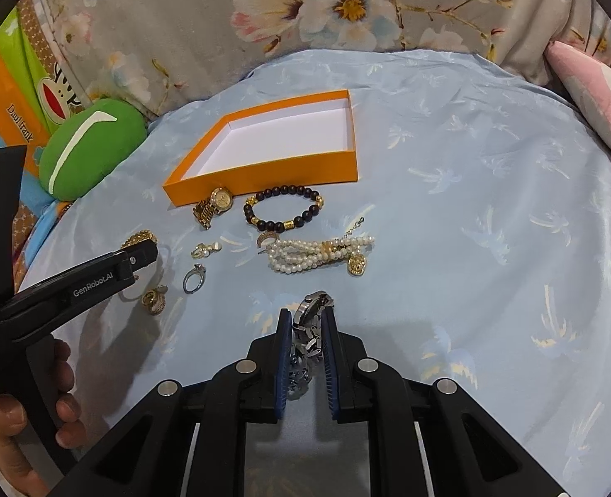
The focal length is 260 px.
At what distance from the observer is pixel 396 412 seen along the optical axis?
2.20 inches

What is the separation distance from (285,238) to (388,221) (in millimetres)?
79

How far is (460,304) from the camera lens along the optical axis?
0.128 metres

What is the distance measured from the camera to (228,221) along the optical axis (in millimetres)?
227

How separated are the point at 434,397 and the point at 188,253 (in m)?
0.210

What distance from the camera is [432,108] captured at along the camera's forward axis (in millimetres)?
305

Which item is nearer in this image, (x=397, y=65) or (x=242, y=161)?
(x=242, y=161)

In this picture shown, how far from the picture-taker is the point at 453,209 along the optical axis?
174 millimetres

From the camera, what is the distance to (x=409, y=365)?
0.115 m

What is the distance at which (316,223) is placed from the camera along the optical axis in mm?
199

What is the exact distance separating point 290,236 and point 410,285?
0.096m

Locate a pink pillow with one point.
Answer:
(596,94)

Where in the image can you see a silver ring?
[192, 275]

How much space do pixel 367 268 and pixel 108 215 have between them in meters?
0.400

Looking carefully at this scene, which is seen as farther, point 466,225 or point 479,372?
point 466,225

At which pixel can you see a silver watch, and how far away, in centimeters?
[312,302], 12.3 centimeters

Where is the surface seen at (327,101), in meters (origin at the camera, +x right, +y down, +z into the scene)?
(0.033, -0.224, 0.346)

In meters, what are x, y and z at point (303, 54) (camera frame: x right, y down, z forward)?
(-0.005, -0.433, 0.454)

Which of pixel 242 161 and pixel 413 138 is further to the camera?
pixel 242 161

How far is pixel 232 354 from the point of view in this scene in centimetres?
14.2
